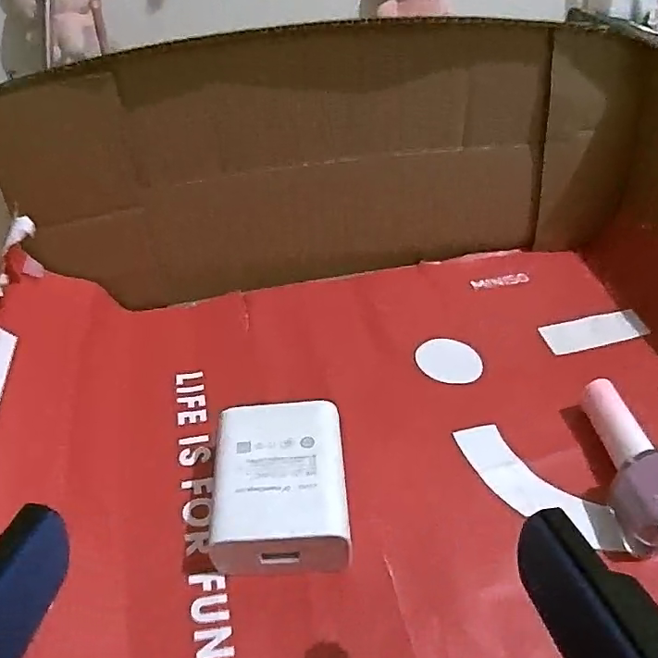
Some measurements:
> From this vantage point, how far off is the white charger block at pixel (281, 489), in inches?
~7.1 in
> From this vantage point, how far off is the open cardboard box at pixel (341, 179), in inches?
~10.7 in
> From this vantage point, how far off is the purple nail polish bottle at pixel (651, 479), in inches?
~6.8 in
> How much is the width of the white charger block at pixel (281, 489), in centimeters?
~4.4 cm
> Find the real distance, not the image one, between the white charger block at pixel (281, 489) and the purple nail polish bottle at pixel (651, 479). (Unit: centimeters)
~13.4 cm
